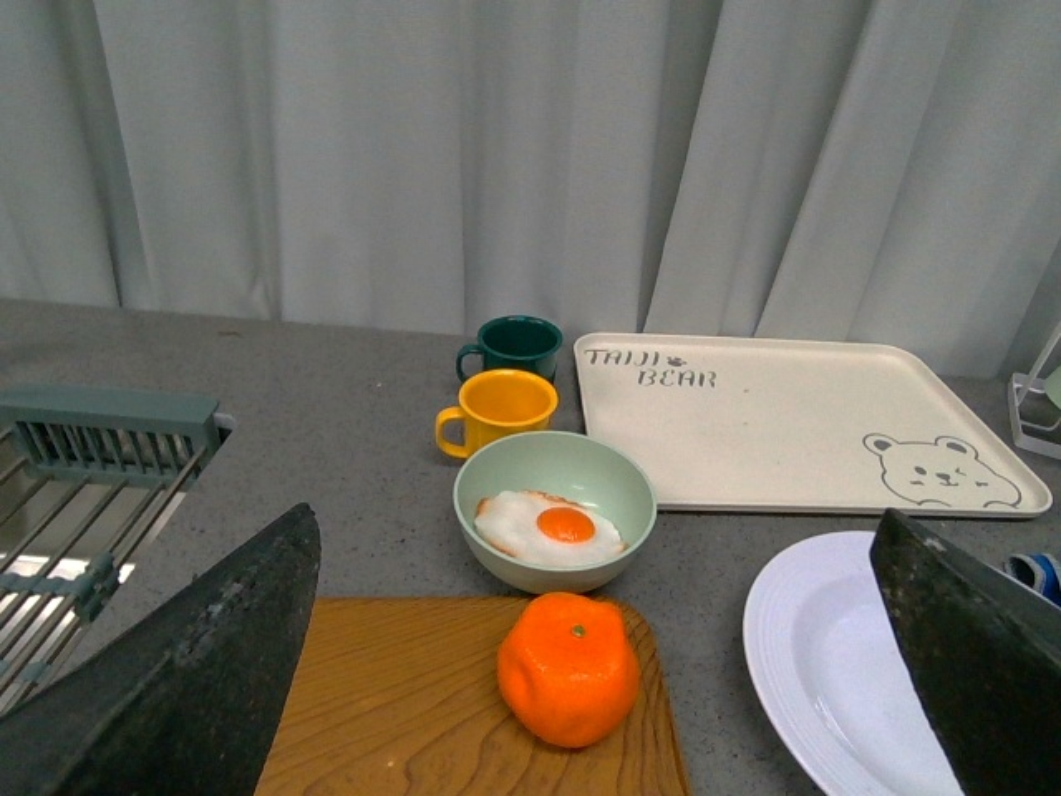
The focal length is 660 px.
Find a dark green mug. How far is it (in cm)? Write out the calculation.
Location: (516, 344)
Endpoints: (461, 349), (560, 347)
Apparent span = sqrt((560 - 461)**2 + (349 - 347)**2) = 99 px
Actual span ~ 8.9 cm
Depth = focal length * actual span / apparent span = 660 * 8.9 / 99 = 59.3 cm
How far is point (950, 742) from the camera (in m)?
0.08
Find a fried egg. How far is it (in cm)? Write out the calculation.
Location: (551, 526)
Endpoints: (474, 520), (622, 537)
Apparent span = sqrt((622 - 474)**2 + (537 - 520)**2) = 149 px
Actual span ~ 10.4 cm
Depth = focal length * actual span / apparent span = 660 * 10.4 / 149 = 46.1 cm
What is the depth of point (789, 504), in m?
0.52
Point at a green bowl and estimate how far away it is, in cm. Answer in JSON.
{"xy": [554, 458], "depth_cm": 49.4}
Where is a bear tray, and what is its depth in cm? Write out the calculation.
Location: (794, 423)
Endpoints: (584, 420), (991, 431)
Apparent span = sqrt((991 - 584)**2 + (431 - 420)**2) = 407 px
Actual span ~ 38.3 cm
Depth = focal length * actual span / apparent span = 660 * 38.3 / 407 = 62.1 cm
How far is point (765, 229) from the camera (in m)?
0.66
